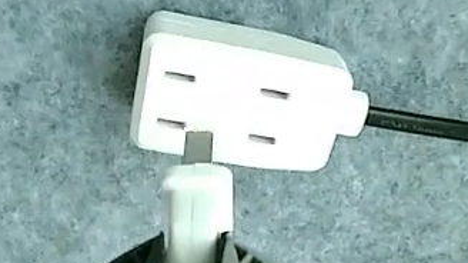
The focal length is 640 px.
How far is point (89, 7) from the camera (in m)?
0.158
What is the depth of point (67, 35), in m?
0.161
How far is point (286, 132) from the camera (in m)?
0.152
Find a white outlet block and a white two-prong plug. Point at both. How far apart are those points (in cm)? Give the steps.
White outlet block: at (236, 109), depth ~ 14.9 cm
White two-prong plug: at (194, 219), depth ~ 12.9 cm
Offset across the image ~ 2.6 cm
Depth offset = 14.9 - 12.9 = 2.0 cm
Distance = sqrt(offset across the image**2 + depth offset**2) = sqrt(2.6**2 + 2.0**2) = 3.3 cm
